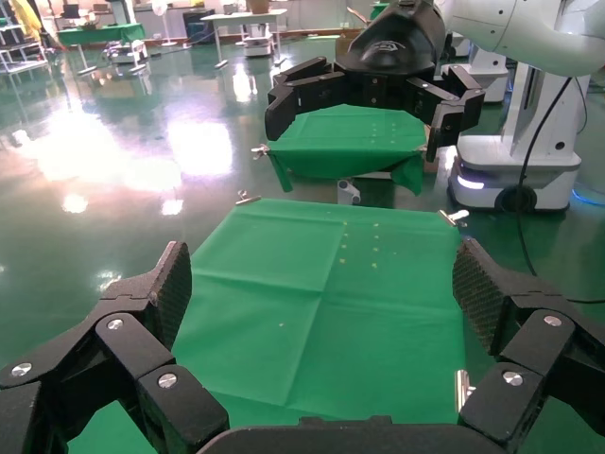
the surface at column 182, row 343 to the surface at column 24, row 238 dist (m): 1.88
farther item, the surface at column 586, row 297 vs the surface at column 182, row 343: surface at column 586, row 297
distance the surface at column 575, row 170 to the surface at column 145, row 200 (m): 2.26
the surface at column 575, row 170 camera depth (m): 1.92
